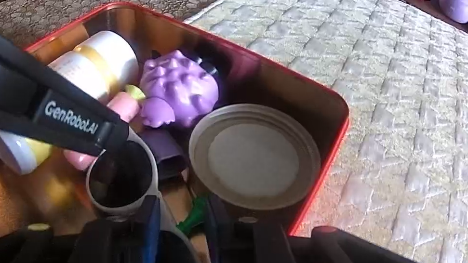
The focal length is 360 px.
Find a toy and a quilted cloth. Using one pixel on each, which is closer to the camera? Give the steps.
Toy: at (181, 92), depth ~ 20.7 cm
Quilted cloth: at (457, 153), depth ~ 24.5 cm
Depths: 20.7 < 24.5
Answer: toy
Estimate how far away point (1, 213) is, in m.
0.190
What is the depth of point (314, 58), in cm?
32.0
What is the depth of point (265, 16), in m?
0.370
